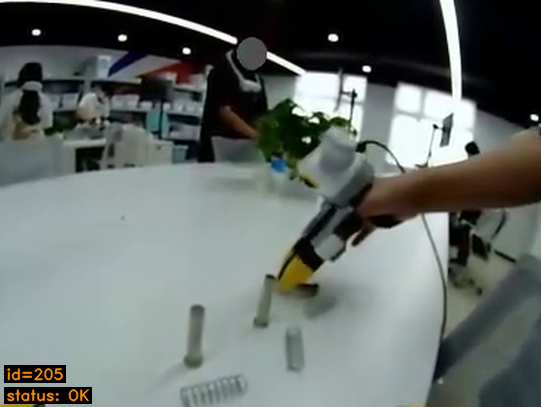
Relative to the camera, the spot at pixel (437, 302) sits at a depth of 0.437 m.
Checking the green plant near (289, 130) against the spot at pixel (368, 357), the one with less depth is the spot at pixel (368, 357).
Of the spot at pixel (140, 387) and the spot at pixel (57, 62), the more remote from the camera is the spot at pixel (57, 62).
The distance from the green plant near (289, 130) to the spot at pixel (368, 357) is 0.851 m.
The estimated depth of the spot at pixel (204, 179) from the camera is 1.102 m.
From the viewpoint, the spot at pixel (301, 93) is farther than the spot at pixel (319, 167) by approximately 5.193 m.
